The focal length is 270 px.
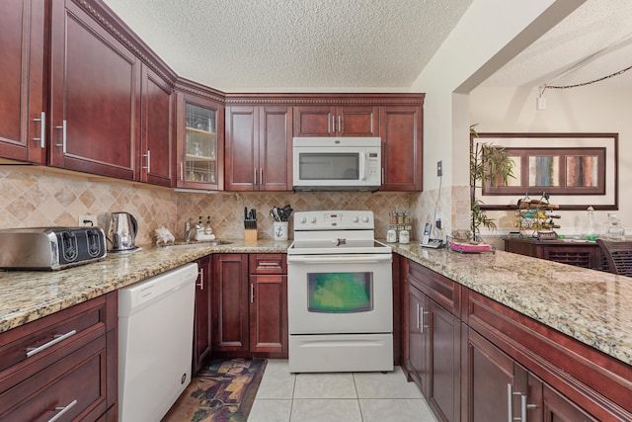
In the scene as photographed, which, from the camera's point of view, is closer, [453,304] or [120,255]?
[453,304]

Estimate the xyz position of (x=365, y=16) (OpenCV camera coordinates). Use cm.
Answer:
(32, -124, 174)

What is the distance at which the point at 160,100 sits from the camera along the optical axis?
200 centimetres

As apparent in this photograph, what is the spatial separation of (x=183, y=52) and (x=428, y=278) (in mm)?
2474

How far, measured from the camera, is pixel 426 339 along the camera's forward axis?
5.16ft

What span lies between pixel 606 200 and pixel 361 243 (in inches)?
114

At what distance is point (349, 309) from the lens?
6.47ft

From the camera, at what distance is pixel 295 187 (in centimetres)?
241

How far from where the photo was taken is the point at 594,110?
120 inches

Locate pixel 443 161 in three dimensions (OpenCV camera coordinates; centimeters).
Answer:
(95, -37, 201)

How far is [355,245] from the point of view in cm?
220

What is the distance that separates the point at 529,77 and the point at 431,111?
1.45m

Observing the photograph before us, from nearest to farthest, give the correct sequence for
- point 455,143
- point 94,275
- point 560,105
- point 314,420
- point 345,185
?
point 94,275
point 314,420
point 455,143
point 345,185
point 560,105

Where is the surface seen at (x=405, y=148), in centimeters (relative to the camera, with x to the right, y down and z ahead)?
(81, -56, 245)

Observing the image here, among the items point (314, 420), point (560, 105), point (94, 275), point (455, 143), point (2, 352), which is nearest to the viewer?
point (2, 352)

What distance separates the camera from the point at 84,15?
1.30 metres

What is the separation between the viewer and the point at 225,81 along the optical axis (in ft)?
8.71

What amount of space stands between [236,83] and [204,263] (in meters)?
1.79

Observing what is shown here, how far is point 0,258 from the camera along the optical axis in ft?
3.72

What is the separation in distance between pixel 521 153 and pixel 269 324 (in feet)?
10.3

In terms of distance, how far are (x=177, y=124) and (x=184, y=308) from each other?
1.45 metres

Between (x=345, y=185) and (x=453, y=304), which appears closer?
(x=453, y=304)

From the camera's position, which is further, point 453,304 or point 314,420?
point 314,420
